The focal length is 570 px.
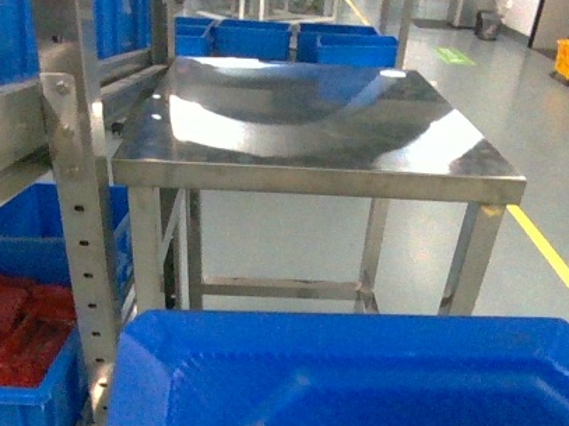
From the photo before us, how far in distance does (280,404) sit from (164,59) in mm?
1253

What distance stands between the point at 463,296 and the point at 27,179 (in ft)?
2.070

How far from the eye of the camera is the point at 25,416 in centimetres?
73.4

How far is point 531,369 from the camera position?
0.254 ft

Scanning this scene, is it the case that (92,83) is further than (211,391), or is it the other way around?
(92,83)

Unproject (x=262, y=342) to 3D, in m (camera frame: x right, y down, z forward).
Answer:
(-0.003, 0.019, 0.080)

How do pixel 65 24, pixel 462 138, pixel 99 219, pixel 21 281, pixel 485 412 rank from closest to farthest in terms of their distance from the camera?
pixel 485 412 < pixel 65 24 < pixel 99 219 < pixel 462 138 < pixel 21 281

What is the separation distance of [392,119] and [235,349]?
935mm

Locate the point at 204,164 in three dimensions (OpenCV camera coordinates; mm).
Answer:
(-105, -63, 742)

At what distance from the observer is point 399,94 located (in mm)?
1129

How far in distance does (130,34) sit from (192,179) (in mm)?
615

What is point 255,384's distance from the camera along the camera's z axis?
7.5cm

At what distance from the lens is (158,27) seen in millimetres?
1213

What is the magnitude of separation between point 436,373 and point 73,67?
614mm

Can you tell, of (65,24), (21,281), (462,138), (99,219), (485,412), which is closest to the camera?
(485,412)

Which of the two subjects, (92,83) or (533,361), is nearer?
(533,361)

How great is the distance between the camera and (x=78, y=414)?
2.885 feet

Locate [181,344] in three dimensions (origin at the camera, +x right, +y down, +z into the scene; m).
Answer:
(-0.015, 0.019, 0.079)

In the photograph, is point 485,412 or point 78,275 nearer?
point 485,412

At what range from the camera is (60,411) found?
2.588 ft

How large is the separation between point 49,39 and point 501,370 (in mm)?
618

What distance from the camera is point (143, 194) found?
0.758 m

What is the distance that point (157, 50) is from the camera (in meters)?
1.232
